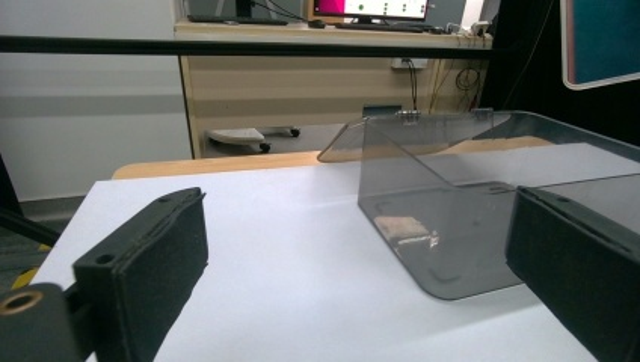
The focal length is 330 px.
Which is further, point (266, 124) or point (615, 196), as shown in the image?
point (266, 124)

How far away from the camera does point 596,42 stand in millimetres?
291

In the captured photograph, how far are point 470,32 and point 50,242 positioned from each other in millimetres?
1984

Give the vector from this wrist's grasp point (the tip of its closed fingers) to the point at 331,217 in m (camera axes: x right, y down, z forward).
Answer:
(0.002, 0.032, 0.237)

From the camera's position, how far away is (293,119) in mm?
1530

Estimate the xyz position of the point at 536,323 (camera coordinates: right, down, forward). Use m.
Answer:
(0.159, 0.105, 0.239)

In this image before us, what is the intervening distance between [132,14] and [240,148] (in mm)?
1005

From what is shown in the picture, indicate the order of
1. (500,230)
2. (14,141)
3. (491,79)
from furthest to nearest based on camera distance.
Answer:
(491,79) > (14,141) > (500,230)

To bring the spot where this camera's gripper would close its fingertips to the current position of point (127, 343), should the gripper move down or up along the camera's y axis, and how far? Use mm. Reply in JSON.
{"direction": "down", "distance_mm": 22}

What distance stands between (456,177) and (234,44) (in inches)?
32.99

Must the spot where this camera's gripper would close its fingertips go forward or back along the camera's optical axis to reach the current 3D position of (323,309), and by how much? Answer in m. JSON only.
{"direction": "forward", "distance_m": 0.128}

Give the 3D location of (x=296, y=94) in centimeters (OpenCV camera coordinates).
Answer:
(-10.8, -39.0, 146.7)

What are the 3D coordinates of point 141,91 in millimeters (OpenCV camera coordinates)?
(-685, -344, 1242)

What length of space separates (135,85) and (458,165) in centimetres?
124.1

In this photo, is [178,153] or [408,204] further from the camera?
[178,153]

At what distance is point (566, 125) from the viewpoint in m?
0.357

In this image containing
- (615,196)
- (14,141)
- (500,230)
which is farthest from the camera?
(14,141)

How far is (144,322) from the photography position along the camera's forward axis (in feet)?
0.208

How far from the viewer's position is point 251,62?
4.396 ft

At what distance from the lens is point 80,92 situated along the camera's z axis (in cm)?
118.2

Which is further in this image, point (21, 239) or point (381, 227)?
point (21, 239)

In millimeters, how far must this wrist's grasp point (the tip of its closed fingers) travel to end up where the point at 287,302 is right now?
161

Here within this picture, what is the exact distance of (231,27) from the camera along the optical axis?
4.108 ft

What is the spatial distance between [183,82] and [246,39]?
30.3 centimetres

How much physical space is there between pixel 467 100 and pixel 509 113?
1484 mm

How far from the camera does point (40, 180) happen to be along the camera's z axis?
4.174 feet

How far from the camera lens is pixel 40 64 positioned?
110.9 cm
